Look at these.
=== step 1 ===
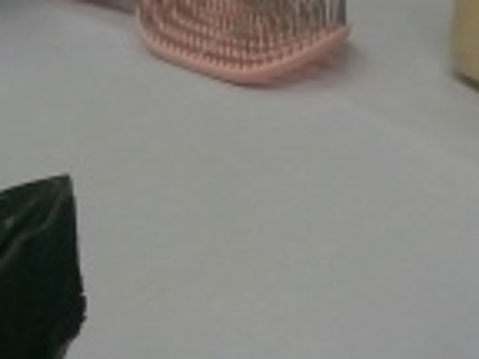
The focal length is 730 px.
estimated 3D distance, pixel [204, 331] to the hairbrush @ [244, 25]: 19 cm.
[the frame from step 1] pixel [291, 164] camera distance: 28 cm.
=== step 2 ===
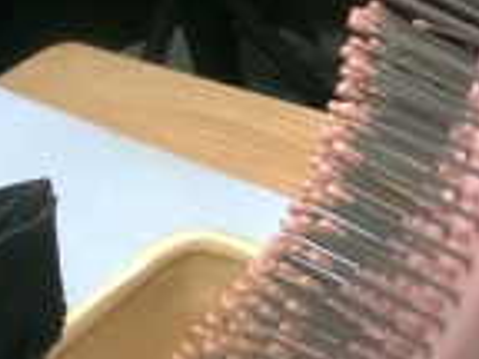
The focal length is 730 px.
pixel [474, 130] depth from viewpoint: 8 cm.
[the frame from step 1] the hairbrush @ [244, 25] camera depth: 36 cm.
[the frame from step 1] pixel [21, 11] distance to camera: 44 cm.
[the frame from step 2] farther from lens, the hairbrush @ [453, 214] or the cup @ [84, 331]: The cup.
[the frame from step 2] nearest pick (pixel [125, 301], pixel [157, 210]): Pixel [125, 301].
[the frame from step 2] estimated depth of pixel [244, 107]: 50 cm.
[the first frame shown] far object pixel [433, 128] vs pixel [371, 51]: Pixel [371, 51].
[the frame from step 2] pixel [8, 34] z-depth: 136 cm.
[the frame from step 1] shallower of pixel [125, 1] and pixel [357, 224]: Pixel [357, 224].
